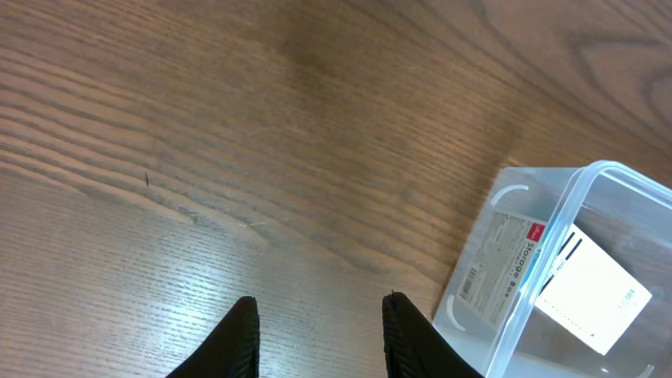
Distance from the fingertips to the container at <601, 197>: 352 millimetres.
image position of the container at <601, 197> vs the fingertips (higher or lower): Higher.
